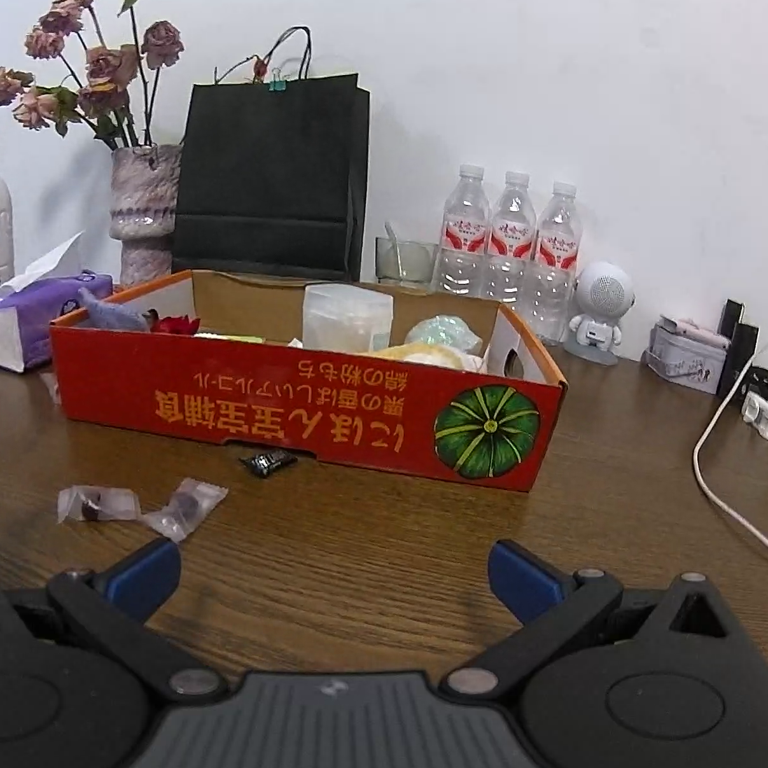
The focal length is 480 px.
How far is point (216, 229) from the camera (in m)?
0.589
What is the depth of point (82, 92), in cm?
45.3
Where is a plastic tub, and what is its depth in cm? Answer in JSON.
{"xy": [349, 316], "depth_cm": 31.4}
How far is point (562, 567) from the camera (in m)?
0.212
